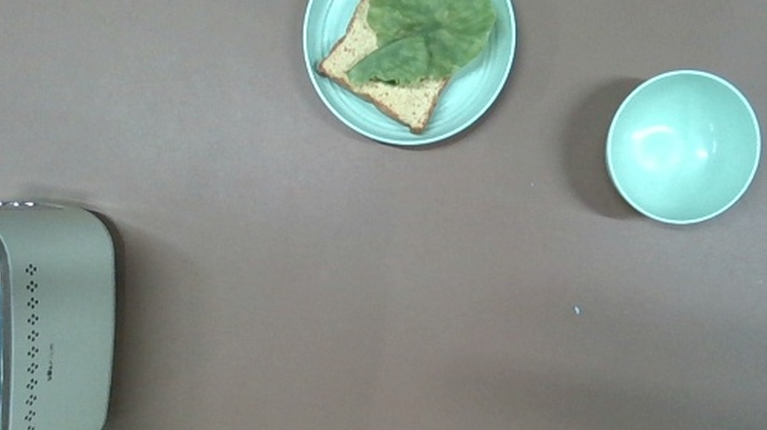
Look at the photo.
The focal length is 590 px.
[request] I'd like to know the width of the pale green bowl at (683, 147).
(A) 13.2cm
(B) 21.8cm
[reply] A
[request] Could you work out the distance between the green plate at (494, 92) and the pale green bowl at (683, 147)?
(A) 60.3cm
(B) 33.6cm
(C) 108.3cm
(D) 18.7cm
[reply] D
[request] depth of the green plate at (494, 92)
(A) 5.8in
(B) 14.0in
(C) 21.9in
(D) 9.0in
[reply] C
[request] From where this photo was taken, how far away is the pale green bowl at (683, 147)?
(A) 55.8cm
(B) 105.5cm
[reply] A
